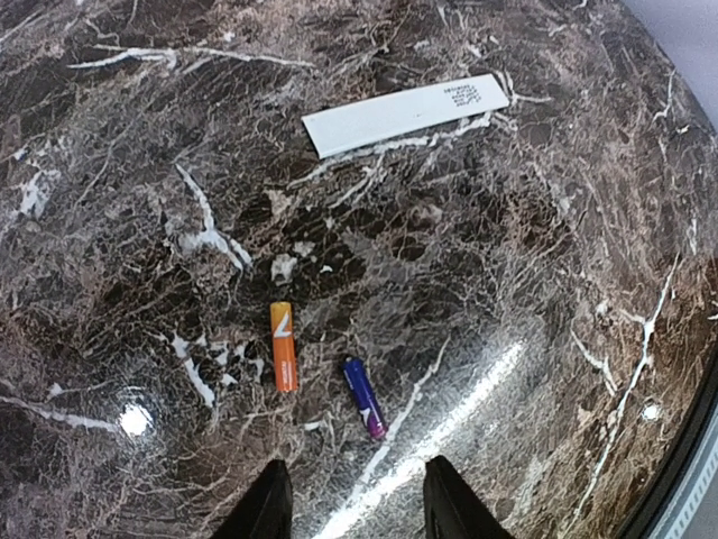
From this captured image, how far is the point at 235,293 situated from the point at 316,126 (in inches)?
4.12

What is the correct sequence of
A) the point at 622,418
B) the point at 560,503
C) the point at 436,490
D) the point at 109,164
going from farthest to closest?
the point at 622,418 → the point at 560,503 → the point at 109,164 → the point at 436,490

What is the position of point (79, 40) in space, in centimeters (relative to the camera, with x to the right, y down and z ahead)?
(-19.1, -16.2, 19.0)

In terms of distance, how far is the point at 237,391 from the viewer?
0.591ft

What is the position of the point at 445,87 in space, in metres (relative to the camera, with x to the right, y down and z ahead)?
(0.065, -0.125, 0.237)

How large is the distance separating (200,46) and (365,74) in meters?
0.11

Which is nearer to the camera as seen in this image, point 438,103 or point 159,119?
point 159,119

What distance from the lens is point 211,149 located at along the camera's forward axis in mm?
199

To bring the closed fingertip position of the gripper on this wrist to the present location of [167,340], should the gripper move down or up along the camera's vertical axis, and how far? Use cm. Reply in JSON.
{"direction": "up", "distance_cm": 1.9}

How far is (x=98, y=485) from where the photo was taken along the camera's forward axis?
0.501ft

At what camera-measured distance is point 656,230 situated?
27.3 centimetres

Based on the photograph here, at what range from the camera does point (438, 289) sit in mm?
213

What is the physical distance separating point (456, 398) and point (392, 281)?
7.6 cm

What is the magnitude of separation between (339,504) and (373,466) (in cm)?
2.8

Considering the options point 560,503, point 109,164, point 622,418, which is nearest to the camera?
point 109,164

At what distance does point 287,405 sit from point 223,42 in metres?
0.23

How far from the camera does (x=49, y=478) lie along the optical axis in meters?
0.15

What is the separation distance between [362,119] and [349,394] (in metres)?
0.16

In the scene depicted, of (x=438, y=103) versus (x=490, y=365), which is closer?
(x=490, y=365)

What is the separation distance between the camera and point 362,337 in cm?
19.9

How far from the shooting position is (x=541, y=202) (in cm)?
24.2

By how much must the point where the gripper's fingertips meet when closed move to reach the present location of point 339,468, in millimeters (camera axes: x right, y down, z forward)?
(-8, 49, 91)

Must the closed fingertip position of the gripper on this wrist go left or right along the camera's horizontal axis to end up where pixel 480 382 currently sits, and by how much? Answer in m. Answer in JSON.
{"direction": "right", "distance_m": 0.074}

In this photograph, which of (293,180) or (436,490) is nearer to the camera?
(436,490)

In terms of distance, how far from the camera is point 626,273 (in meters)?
0.25

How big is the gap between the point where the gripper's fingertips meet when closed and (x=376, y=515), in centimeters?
12.1

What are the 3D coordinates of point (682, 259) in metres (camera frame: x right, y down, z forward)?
(0.326, -0.011, 0.279)
